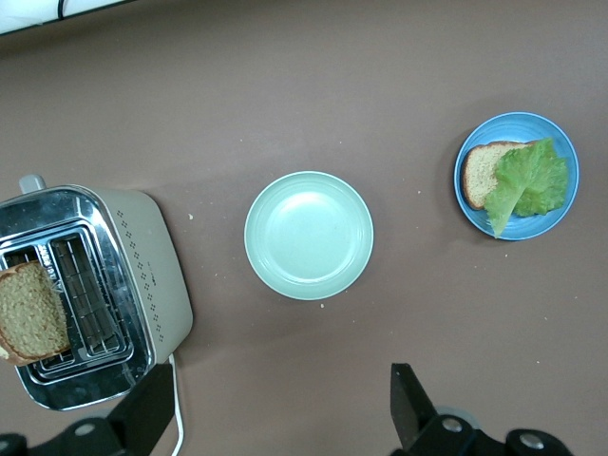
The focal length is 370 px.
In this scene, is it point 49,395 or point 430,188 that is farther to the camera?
point 430,188

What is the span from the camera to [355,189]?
0.589 meters

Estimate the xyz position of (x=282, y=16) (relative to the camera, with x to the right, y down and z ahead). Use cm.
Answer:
(-3.8, -33.5, 56.8)

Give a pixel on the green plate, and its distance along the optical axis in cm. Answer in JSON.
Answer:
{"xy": [310, 236], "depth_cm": 58.5}

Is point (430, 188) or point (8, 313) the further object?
point (430, 188)

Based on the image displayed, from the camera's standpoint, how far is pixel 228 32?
0.569 m

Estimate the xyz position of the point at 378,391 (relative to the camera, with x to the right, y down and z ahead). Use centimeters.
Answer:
(12.0, 26.7, 61.3)

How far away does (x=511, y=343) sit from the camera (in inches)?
24.11

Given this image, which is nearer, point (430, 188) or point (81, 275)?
point (81, 275)

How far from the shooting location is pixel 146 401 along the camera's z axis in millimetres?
125

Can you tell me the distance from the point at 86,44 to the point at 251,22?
0.257 m

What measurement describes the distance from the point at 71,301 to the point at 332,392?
1.356ft

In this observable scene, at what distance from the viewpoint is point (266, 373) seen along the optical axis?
1.990 ft

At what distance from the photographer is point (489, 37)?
577mm

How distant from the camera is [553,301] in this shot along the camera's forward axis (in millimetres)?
609

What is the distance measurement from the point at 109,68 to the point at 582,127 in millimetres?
760

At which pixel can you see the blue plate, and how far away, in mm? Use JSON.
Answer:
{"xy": [543, 228], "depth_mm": 581}

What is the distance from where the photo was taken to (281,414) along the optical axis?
2.008ft

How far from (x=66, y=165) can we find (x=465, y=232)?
25.49 inches

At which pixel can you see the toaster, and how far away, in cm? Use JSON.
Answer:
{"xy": [142, 286], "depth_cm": 43.3}
